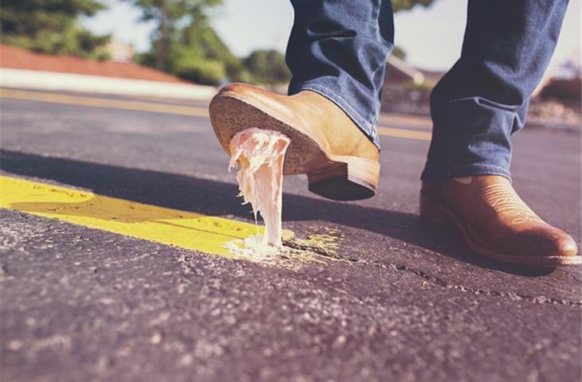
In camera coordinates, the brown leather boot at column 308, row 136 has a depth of 40.6 in.
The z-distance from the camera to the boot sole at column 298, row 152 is 41.5 in.
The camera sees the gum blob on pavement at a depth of 41.2 in.
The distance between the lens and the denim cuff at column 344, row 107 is 45.1 in.
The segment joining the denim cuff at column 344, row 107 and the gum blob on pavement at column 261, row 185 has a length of 7.6 in.
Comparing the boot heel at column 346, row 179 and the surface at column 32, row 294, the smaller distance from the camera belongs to the surface at column 32, row 294.
